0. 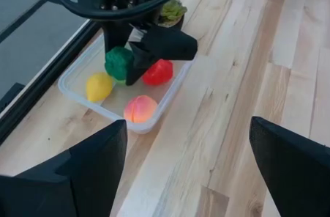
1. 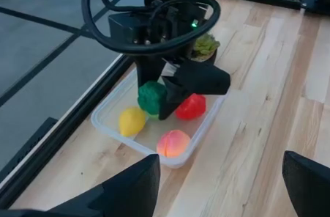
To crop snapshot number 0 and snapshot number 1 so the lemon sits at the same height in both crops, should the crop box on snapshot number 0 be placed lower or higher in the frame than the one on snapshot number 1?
Higher
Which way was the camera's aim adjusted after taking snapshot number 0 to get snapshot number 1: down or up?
Up
